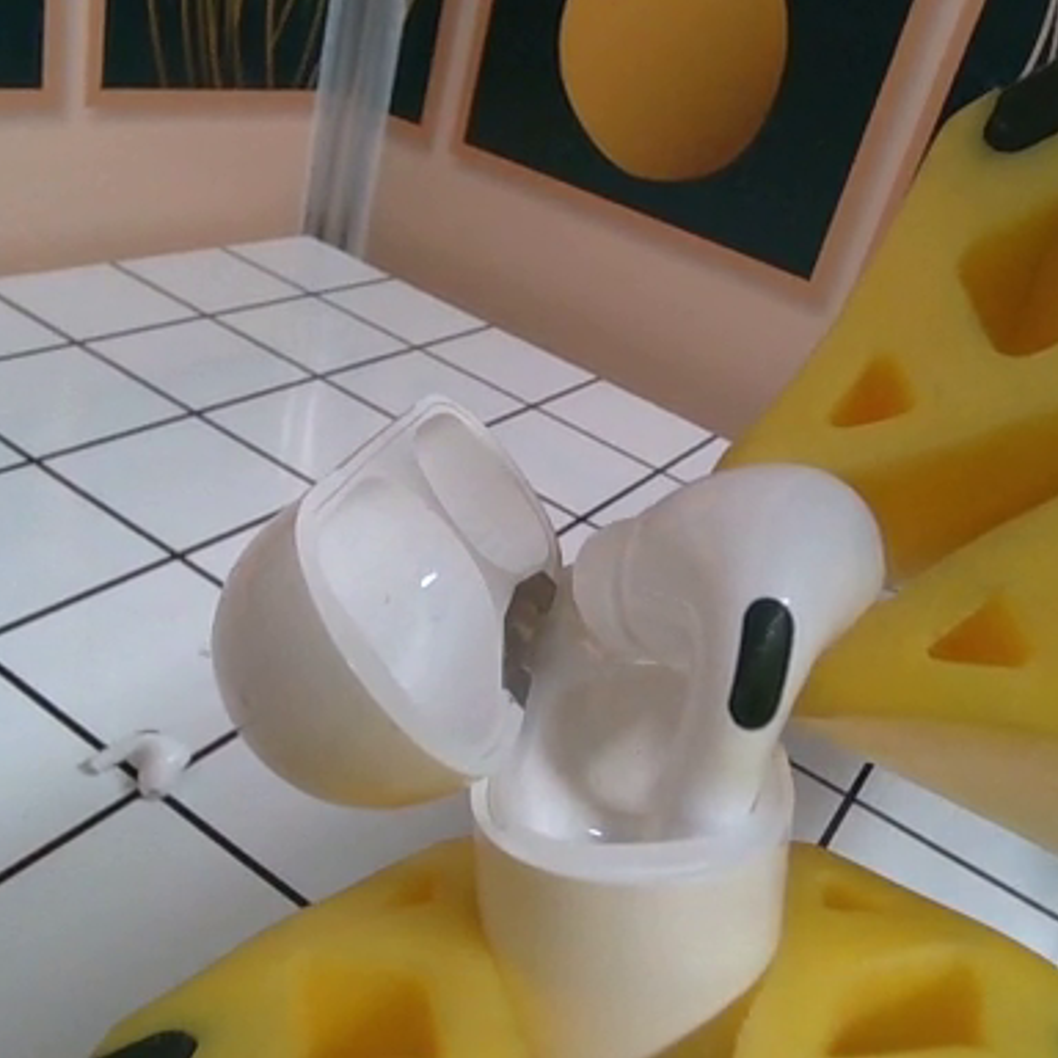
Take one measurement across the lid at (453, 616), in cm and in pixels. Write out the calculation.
True size ≈ 2.2 cm
Endpoints: (336, 471), (522, 701)
Apparent size = √((522 - 336)² + (701 - 471)²) = 296 px
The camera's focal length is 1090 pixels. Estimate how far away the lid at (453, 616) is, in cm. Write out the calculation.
Distance = focal length · true size / apparent size = 1090 · 2.2 / 296 = 8.1 cm
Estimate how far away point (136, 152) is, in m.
0.75
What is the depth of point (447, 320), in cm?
82.4
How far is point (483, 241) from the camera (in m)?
0.89
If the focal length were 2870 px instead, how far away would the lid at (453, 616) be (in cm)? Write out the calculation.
Distance = focal length · true size / apparent size = 2870 · 2.2 / 296 = 21.3 cm
